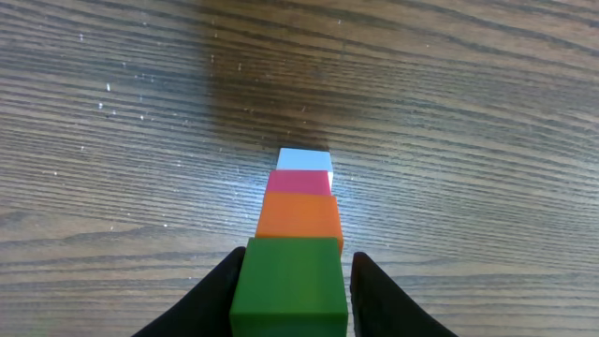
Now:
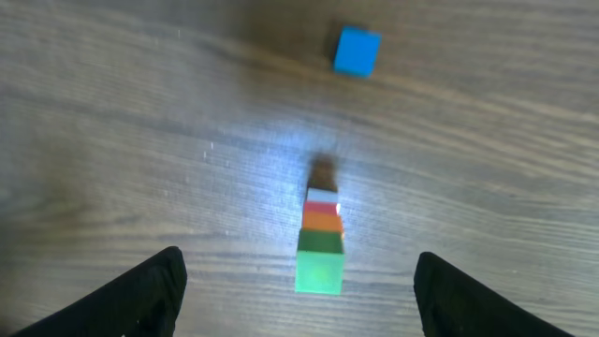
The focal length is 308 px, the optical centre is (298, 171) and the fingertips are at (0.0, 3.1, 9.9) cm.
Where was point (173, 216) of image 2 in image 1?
[77, 209]
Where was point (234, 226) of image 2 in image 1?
[174, 215]
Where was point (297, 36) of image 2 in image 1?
out of view
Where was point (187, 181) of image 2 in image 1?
[85, 155]
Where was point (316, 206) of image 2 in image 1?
[294, 174]
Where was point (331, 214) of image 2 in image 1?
[320, 184]
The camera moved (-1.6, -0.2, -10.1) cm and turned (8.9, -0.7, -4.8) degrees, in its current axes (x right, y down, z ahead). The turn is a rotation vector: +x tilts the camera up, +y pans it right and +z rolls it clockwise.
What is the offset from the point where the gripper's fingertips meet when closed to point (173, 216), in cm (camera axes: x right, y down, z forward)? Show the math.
In image 1: (77, 209)
Lens distortion: small
Corrected for the turn = (77, 209) rotated by (-8.9, 0.7, 4.8) degrees = (72, 239)
Disparity in x = 72 - 173 = -101 px
Pixels from centre = 72 - 298 = -226 px
Depth = (focal length * move right - pixels from centre * move ahead) / disparity = (308 * (-1.6) - (-226) * (-10.1)) / (-101) = (-492.8 - 2282.6) / (-101) = -2775.4 / (-101) = 27.5 cm
Right of the camera = (x - centre x) * depth / focal length = (173 - 298) * 27.5 / 308 = -11.2 cm
Down from the camera = (y - centre y) * depth / focal length = (216 - 171) * 27.5 / 308 = 4.0 cm
From the fingertips = (right, down, depth) - fingertips = (-11.2, 4.0, 27.5) - (0.0, 3.1, 9.9) = (-11.2, 0.9, 17.6) cm
If I closed now, would that point be between the fingertips? no
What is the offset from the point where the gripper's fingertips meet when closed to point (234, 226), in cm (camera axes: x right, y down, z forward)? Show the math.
In image 1: (174, 215)
Lens distortion: small
Corrected for the turn = (174, 215) rotated by (-8.9, 0.7, 4.8) degrees = (169, 254)
Disparity in x = 169 - 234 = -65 px
Pixels from centre = 169 - 298 = -129 px
Depth = (focal length * move right - pixels from centre * move ahead) / disparity = (308 * (-1.6) - (-129) * (-10.1)) / (-65) = (-492.8 - 1302.9) / (-65) = -1795.7 / (-65) = 27.6 cm
Right of the camera = (x - centre x) * depth / focal length = (234 - 298) * 27.6 / 308 = -5.7 cm
Down from the camera = (y - centre y) * depth / focal length = (226 - 171) * 27.6 / 308 = 4.9 cm
From the fingertips = (right, down, depth) - fingertips = (-5.7, 4.9, 27.6) - (0.0, 3.1, 9.9) = (-5.7, 1.8, 17.7) cm
If I closed now, would that point be between the fingertips? no
